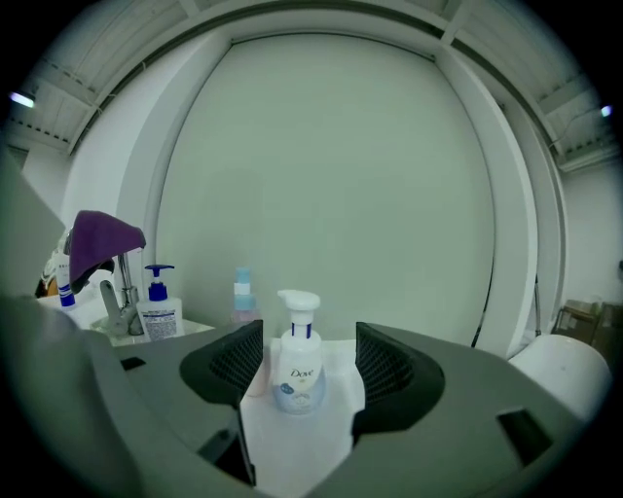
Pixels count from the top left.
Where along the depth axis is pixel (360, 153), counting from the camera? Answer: 34.5 cm
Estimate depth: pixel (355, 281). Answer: 35.7 cm
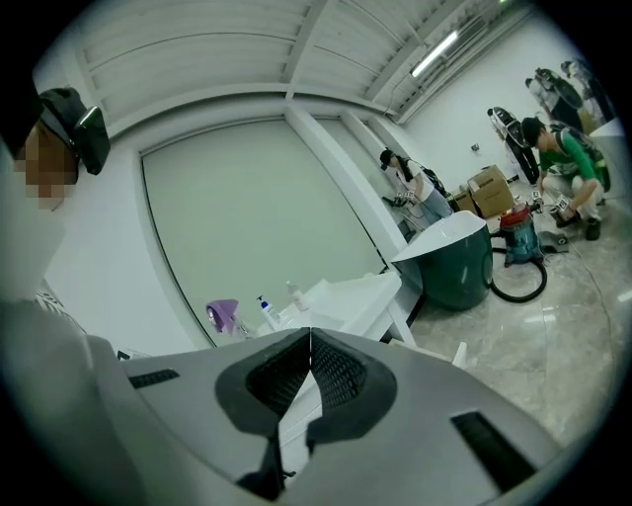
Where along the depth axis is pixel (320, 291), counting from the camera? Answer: 83.1 cm
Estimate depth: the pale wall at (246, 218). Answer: 98.3 cm
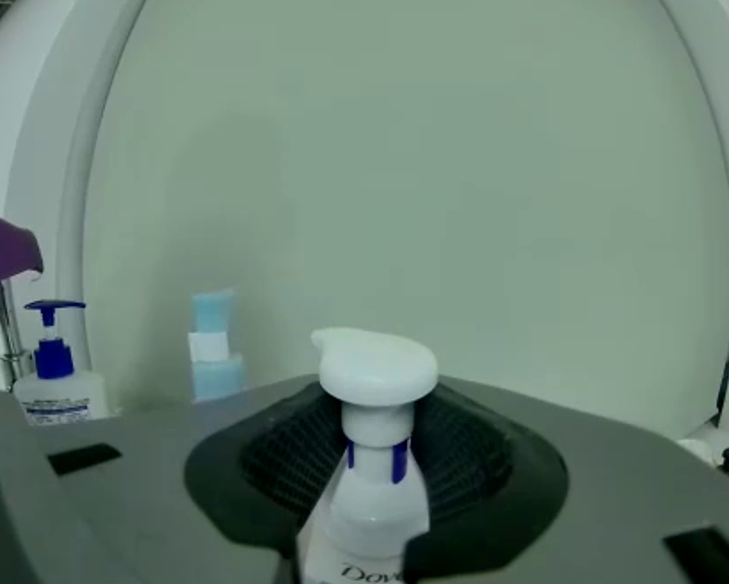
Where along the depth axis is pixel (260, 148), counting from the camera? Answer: 35.5 cm
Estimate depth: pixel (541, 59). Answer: 24.6 cm
